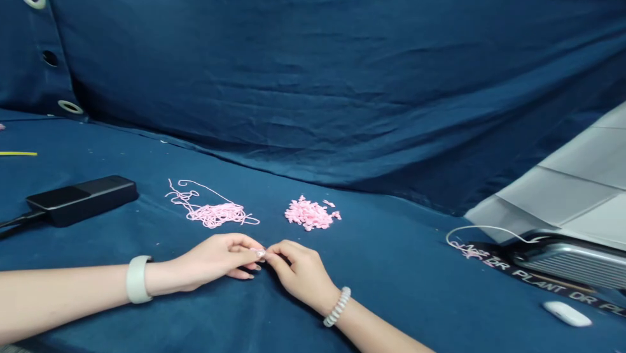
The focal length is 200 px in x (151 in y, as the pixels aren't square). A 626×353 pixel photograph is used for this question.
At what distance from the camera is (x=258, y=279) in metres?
0.252

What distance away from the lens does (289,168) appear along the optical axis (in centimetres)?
69.1

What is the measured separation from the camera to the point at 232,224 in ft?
1.152

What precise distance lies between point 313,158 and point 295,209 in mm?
307

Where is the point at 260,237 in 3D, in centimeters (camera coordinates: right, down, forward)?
(-9.6, 14.8, 34.3)

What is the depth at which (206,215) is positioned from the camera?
343 millimetres

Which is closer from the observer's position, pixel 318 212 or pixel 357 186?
pixel 318 212

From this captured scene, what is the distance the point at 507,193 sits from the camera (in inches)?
28.10

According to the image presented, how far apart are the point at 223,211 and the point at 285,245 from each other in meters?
0.176

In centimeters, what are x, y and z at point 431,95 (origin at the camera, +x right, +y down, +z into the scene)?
(27.1, -25.5, 59.8)

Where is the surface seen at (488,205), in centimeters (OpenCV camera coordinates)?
(51.9, 12.7, 74.8)

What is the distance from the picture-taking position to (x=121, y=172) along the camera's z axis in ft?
1.253

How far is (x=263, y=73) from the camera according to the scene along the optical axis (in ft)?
1.791

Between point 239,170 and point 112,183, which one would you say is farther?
point 239,170

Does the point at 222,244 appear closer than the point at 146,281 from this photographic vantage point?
No

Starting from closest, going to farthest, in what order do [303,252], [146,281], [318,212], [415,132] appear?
1. [146,281]
2. [303,252]
3. [318,212]
4. [415,132]

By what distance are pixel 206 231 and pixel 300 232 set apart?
186mm

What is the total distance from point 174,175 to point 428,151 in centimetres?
69.4

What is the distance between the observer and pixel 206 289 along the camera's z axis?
0.214 m

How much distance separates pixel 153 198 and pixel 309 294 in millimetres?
357

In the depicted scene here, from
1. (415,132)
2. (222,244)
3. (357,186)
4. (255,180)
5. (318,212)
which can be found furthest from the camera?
(357,186)

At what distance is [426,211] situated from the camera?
76.6 cm

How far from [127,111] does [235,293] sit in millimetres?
857
